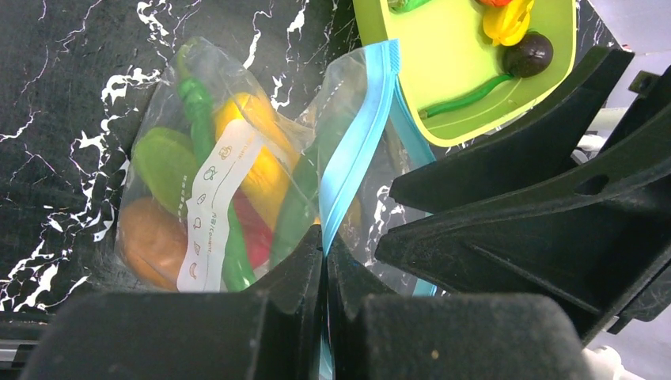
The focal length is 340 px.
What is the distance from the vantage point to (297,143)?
0.206 m

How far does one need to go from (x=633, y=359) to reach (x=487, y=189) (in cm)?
75.6

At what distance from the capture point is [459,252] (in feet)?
0.441

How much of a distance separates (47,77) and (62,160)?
0.219ft

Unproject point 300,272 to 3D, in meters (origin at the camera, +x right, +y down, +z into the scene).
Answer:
(-0.008, 0.021, 0.093)

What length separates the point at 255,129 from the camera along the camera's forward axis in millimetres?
216

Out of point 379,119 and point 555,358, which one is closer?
point 555,358

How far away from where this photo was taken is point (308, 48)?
0.381 meters

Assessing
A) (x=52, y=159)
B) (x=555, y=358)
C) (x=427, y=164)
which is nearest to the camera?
(x=555, y=358)

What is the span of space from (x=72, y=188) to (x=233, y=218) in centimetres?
18.5

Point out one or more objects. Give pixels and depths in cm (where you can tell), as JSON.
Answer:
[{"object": "zip-top bag", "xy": [198, 158]}, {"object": "lime-green tray", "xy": [459, 64], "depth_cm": 49.8}]

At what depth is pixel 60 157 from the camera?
28.3 cm

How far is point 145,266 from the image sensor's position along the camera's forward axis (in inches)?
11.35

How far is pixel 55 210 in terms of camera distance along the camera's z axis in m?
0.286

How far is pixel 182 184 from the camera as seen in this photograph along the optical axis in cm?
26.6

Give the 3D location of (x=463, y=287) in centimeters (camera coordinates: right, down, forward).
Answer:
(5.5, 3.9, 14.0)

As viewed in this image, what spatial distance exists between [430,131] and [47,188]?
0.395 meters

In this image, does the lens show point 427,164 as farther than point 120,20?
No
